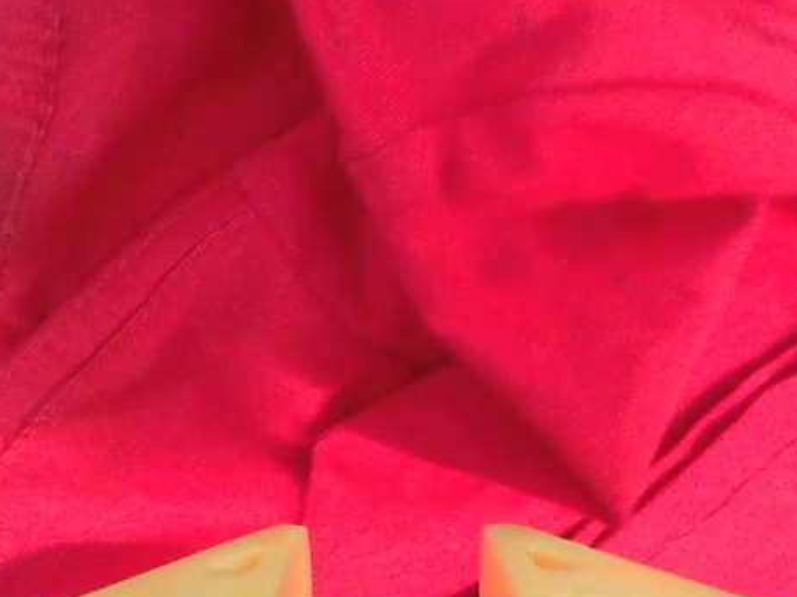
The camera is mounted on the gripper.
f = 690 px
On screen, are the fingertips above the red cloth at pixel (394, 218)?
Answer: No
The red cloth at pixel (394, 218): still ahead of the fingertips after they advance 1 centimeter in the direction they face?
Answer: Yes
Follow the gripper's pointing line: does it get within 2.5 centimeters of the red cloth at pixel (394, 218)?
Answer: No
